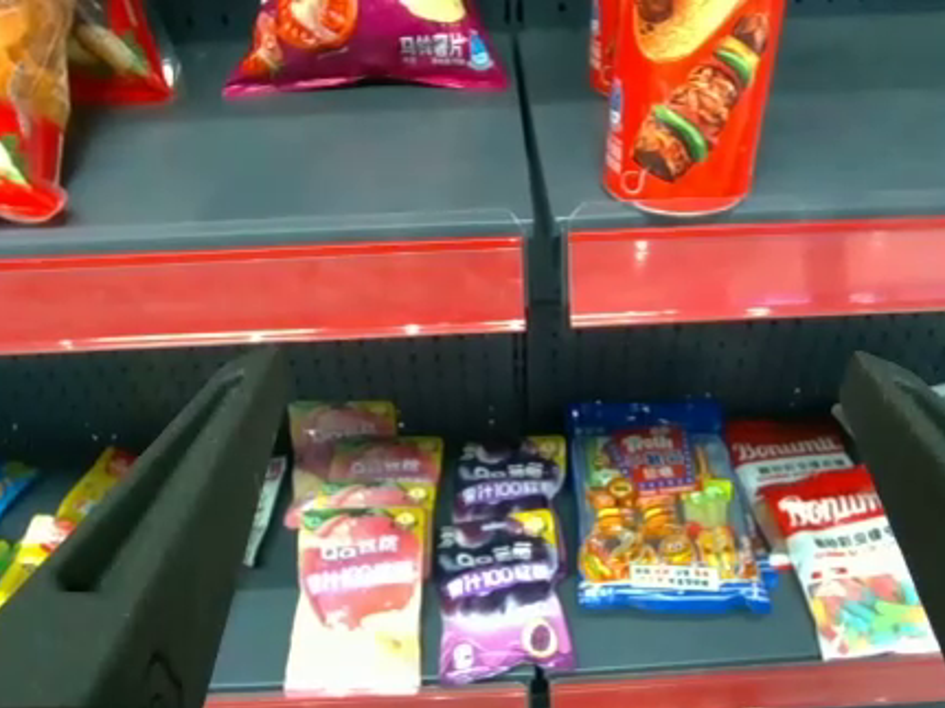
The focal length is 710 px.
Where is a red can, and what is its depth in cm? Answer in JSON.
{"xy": [693, 44], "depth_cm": 25.8}
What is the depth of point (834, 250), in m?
0.294
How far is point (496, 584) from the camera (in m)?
0.623
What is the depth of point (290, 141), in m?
0.374
